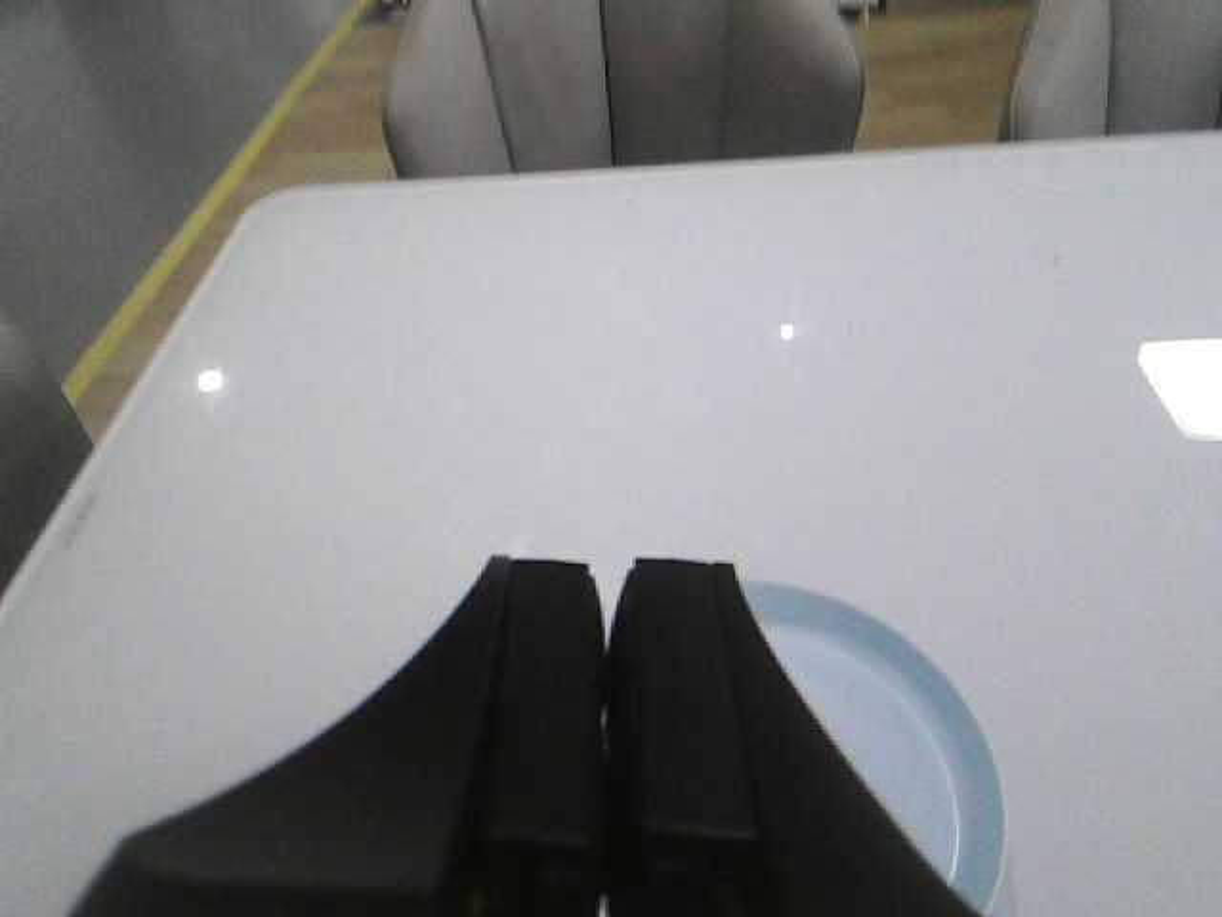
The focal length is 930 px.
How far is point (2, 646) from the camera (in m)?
0.48
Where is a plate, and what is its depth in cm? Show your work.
Location: (888, 707)
Edge pixels: (800, 588), (1003, 859)
Apparent size = √((1003 − 800)² + (859 − 588)²) = 339 px
Physical size ≈ 14.0 cm
Distance from the camera = focal length × physical size ÷ apparent size = 930 × 14.0 ÷ 339 = 38.4 cm
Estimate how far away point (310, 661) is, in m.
0.45
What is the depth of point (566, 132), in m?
1.06
